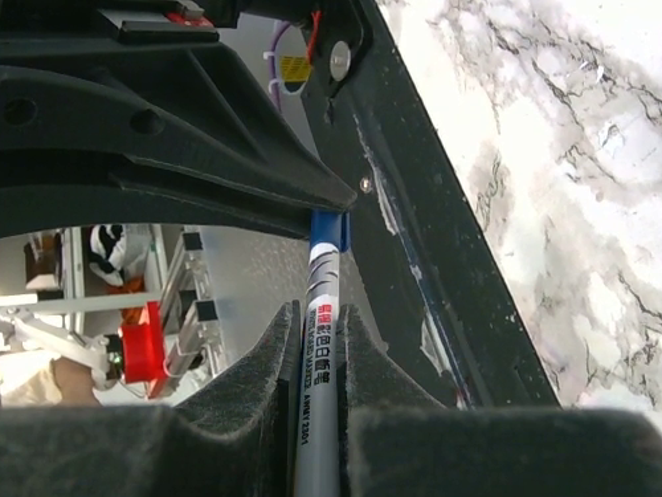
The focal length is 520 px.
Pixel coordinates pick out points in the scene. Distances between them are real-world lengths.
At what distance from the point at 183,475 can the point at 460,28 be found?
30.2 cm

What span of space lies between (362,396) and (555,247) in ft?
0.646

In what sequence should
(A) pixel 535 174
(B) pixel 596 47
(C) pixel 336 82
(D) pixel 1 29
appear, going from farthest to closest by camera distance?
(C) pixel 336 82 > (A) pixel 535 174 > (B) pixel 596 47 > (D) pixel 1 29

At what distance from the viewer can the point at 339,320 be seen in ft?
0.431

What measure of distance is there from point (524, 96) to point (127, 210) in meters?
0.197

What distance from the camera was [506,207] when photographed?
273 millimetres

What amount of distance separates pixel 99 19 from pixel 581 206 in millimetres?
206

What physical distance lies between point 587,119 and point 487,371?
145 mm

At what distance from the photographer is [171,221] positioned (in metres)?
0.180

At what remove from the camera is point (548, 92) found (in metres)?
0.245

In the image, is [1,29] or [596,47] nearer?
[1,29]

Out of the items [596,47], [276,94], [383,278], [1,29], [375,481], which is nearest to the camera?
[375,481]

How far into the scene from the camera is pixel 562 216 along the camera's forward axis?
24.3 centimetres

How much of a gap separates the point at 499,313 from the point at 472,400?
59mm

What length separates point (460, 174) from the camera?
0.303 meters

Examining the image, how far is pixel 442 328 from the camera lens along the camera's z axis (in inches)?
12.74

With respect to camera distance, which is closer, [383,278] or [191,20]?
[191,20]

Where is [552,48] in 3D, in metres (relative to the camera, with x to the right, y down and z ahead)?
(0.106, -0.096, 0.242)

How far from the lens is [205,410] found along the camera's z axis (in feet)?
0.247

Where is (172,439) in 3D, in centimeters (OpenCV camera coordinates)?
(-1.3, 1.6, 4.3)

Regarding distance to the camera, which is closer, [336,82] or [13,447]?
[13,447]

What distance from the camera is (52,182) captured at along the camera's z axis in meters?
0.149

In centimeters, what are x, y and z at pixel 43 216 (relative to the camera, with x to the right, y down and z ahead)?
(-8.5, -0.9, 15.4)
